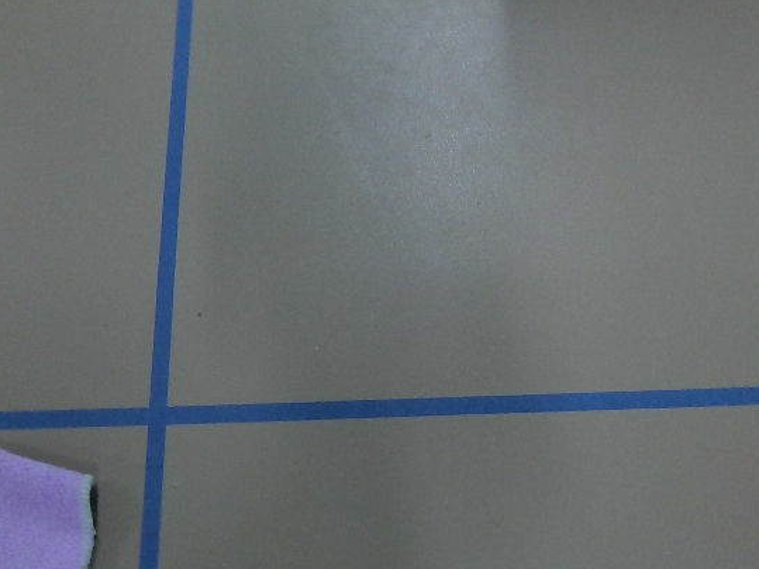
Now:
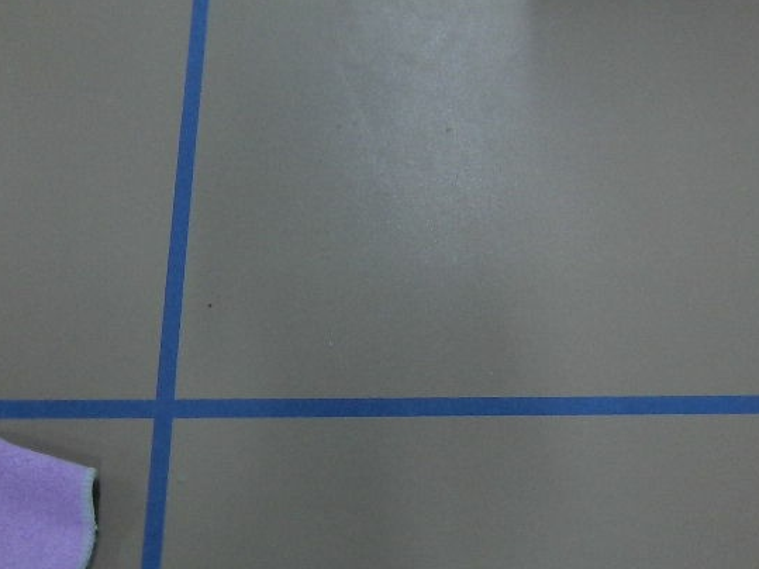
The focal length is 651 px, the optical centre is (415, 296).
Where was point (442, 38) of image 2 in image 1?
[421, 46]
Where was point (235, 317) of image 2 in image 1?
[225, 325]
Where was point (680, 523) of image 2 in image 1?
[663, 514]
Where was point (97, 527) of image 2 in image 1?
[96, 532]
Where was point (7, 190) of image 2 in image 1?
[2, 208]
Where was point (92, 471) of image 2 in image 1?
[89, 478]
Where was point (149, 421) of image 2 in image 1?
[144, 429]
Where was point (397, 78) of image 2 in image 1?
[377, 86]
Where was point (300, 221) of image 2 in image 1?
[285, 230]
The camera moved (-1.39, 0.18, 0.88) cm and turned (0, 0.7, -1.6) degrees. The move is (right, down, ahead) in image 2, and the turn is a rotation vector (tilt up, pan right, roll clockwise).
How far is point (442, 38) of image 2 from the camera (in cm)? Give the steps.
Match in image 1: (421, 46)
Lens distortion: small
Corrected for the turn = (421, 46) rotated by (0, -0.7, 1.6) degrees = (420, 46)
Shift in x = 420 − 442 = -22 px
Pixels from centre = 420 − 415 = 5 px
Depth = (focal length × move right − pixels from centre × move ahead) ÷ shift = (651 × (-1.39) − 5 × 0.88) ÷ (-22) = (-904.89 − 4.4) ÷ (-22) = -909.29 ÷ (-22) = 41.3 cm
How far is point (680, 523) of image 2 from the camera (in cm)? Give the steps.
Match in image 1: (663, 514)
Lens distortion: small
Corrected for the turn = (663, 514) rotated by (0, -0.7, 1.6) degrees = (648, 520)
Shift in x = 648 − 680 = -32 px
Pixels from centre = 648 − 415 = 233 px
Depth = (focal length × move right − pixels from centre × move ahead) ÷ shift = (651 × (-1.39) − 233 × 0.88) ÷ (-32) = (-904.89 − 205.04) ÷ (-32) = -1109.93 ÷ (-32) = 34.7 cm
